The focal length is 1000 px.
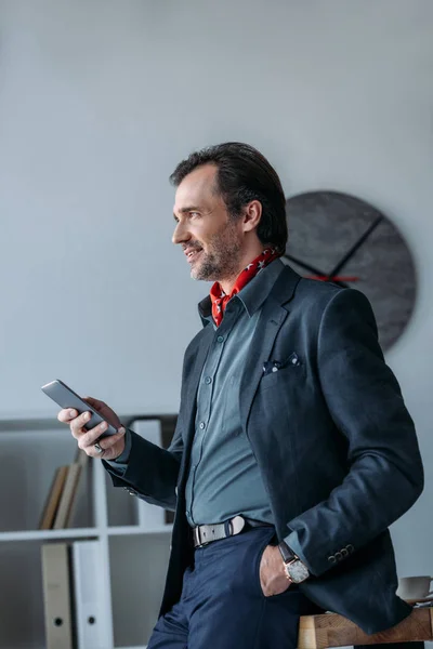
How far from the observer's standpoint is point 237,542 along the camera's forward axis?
70.3 inches

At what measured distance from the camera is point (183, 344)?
368 centimetres

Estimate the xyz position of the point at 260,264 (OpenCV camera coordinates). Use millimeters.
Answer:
(92, -126, 2107)

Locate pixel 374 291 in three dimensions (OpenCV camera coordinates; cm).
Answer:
(59, -12, 375)

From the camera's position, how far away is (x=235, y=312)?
2.03 meters

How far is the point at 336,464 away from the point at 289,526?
16 centimetres

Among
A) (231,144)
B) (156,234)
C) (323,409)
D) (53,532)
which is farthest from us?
(156,234)

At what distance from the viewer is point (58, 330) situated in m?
3.63

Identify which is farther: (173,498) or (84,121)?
(84,121)

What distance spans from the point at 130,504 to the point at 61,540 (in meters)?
0.27

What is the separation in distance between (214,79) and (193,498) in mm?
2326

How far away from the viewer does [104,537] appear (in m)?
3.15

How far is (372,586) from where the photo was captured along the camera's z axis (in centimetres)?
168

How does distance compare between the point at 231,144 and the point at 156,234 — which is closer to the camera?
the point at 231,144

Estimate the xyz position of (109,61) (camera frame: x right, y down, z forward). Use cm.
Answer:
(-41, -101, 384)

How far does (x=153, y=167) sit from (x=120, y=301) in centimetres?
53

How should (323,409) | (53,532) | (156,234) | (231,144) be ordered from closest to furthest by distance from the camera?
1. (323,409)
2. (231,144)
3. (53,532)
4. (156,234)

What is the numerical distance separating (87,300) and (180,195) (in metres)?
1.56

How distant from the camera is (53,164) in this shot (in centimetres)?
375

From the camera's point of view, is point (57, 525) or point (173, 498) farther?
point (57, 525)

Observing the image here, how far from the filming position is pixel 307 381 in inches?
71.0

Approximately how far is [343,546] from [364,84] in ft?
8.67

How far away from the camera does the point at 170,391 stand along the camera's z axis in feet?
12.0
